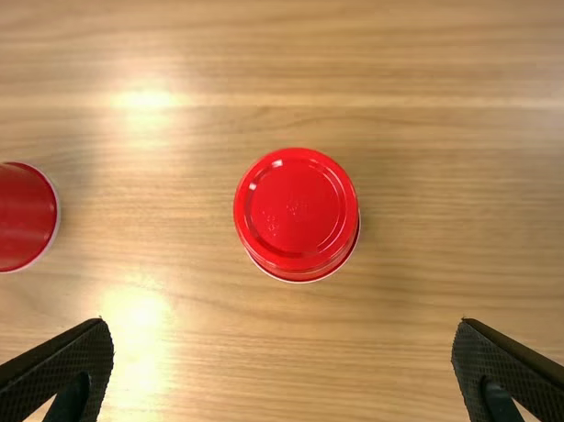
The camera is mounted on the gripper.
Not the pixel distance, the real one: how far is pixel (480, 366) from pixel (333, 375)? Report lengths in m. Number only.
Answer:
0.217
Nearer to camera: pixel (36, 141), or pixel (480, 366)?
Answer:
pixel (480, 366)
In this image, is pixel (66, 259) over 0.5 m away from the camera? Reply YES or NO.
Answer:
NO
What is the distance between the camera and pixel (244, 321)? Report lengths in m. Number only.
Answer:
0.285
